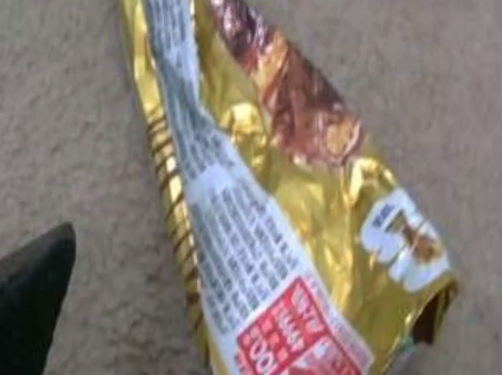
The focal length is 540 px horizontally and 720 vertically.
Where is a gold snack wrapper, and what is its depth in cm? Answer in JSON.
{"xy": [264, 196], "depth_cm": 16.8}
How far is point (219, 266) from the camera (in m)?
0.164
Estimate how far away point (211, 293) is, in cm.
16.2
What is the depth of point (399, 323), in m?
0.140
